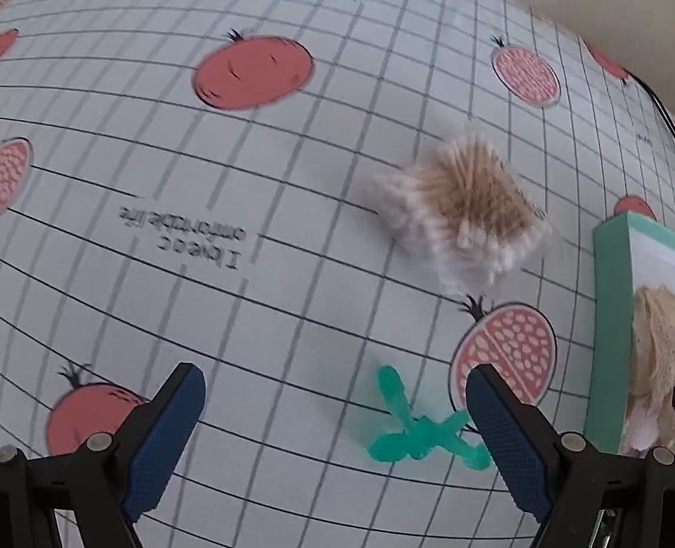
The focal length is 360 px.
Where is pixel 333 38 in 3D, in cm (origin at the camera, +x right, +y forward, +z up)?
(-0.2, 20.0, 15.4)

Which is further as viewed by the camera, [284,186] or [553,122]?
[553,122]

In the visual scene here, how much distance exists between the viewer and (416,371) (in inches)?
6.22

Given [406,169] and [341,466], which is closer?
[341,466]

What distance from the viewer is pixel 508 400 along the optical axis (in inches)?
3.37

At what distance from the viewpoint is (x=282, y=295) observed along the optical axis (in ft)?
0.52

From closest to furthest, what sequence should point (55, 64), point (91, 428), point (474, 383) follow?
1. point (474, 383)
2. point (91, 428)
3. point (55, 64)

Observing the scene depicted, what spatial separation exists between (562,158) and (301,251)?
18.7 centimetres

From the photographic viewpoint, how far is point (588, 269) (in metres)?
0.19

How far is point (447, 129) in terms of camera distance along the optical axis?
19.3 cm

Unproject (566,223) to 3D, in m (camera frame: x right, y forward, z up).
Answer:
(0.142, 0.190, 0.031)

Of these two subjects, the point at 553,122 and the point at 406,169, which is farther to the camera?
the point at 553,122

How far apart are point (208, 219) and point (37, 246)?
103 millimetres

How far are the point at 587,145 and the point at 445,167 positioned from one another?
0.15 meters

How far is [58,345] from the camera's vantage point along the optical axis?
5.39 inches

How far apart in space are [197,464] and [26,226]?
160 mm

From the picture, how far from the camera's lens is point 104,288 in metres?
0.15

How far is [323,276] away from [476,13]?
0.862ft

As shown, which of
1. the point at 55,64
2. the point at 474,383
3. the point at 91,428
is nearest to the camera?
the point at 474,383

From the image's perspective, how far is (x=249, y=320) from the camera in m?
0.15

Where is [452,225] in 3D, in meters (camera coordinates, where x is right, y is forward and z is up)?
(0.049, 0.149, 0.021)

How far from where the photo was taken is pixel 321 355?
15.4cm

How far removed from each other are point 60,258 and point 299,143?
14.0 cm
